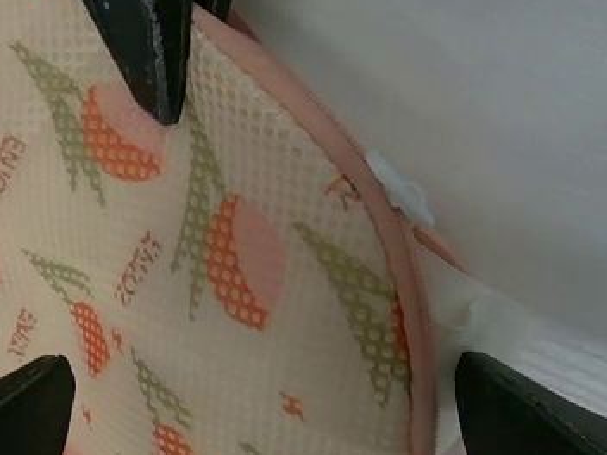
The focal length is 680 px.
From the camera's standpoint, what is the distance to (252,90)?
0.140 meters

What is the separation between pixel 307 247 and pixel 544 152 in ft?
0.203

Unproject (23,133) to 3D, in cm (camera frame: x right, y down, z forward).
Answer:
(-7.3, -2.4, 17.2)

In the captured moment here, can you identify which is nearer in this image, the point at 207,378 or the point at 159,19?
the point at 159,19

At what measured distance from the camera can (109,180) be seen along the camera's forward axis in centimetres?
16.1

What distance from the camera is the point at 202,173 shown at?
0.487 feet

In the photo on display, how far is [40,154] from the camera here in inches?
6.69

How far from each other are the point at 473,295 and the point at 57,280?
4.24 inches

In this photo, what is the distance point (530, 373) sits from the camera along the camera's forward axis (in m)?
0.174

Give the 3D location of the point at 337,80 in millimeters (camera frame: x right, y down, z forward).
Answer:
(8, -38, 179)

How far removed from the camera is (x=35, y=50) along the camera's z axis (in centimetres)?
16.6

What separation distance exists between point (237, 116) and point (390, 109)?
4.8cm

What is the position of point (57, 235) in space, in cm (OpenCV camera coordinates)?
(-6.5, 0.2, 17.2)

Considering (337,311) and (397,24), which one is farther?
(397,24)

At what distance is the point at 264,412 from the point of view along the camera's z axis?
0.490 feet

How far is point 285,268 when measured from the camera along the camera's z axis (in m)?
0.143

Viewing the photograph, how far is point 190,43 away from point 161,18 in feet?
0.033

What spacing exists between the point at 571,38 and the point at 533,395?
0.080 m

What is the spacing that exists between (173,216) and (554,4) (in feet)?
0.311

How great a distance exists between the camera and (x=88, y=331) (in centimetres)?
17.3

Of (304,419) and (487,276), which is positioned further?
(487,276)
